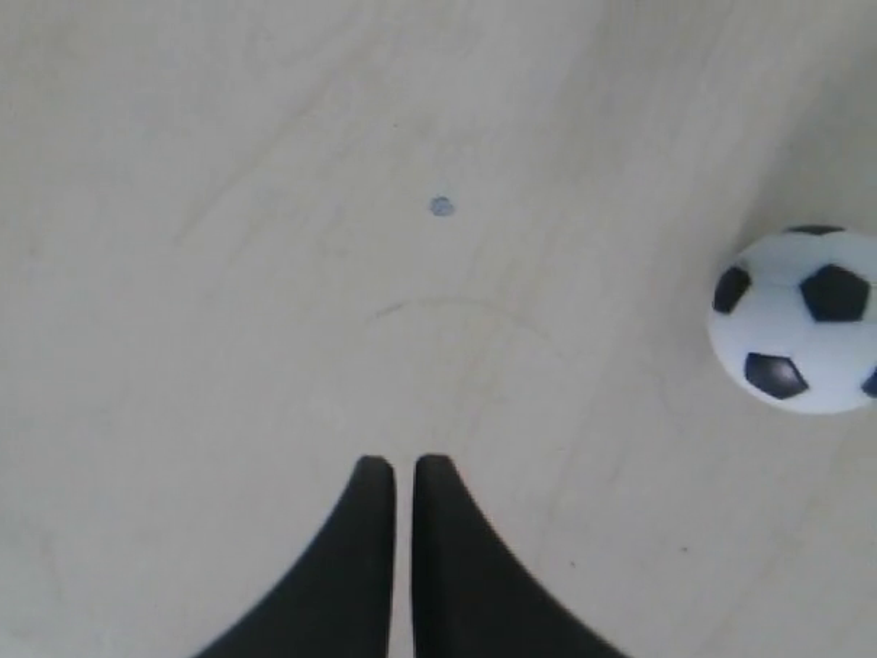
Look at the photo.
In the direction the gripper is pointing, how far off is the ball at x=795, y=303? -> 1.6 cm
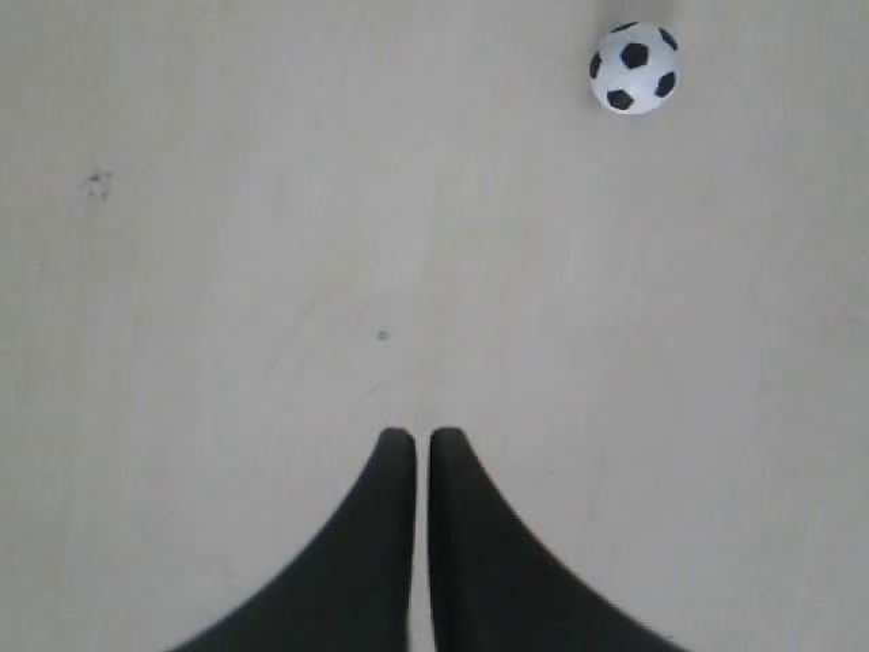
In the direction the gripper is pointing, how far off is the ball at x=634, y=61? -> 19.7 cm
